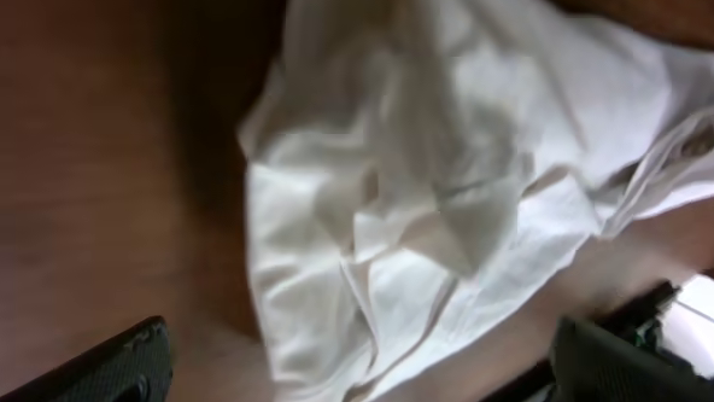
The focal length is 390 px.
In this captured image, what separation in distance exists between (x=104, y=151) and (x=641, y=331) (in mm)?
569

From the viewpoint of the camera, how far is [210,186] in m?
0.120

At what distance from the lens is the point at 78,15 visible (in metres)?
0.086

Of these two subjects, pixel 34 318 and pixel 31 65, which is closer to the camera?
pixel 31 65

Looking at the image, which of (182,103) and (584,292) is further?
(584,292)

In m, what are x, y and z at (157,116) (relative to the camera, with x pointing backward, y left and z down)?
(-0.103, 0.052, -0.022)

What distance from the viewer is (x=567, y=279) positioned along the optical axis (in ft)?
1.015

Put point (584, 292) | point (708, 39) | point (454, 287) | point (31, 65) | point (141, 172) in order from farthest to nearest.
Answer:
point (584, 292)
point (708, 39)
point (454, 287)
point (141, 172)
point (31, 65)

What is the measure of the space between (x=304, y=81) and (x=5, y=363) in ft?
0.381

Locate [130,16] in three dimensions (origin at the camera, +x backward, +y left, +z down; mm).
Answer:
(-91, 52, -43)

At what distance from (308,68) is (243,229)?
0.187 feet

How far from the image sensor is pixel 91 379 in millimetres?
70

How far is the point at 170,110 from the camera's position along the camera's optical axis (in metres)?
0.104

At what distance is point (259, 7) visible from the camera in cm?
10.4

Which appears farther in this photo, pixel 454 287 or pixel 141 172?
pixel 454 287

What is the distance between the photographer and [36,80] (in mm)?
87

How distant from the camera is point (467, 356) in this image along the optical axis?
0.899 feet

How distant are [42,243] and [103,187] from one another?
0.021 m

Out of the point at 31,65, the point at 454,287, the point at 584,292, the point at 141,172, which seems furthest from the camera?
the point at 584,292

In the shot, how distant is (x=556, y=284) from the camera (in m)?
0.302

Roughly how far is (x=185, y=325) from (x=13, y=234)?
0.192 feet

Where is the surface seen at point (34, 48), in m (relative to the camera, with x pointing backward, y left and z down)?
(-0.085, 0.070, -0.033)
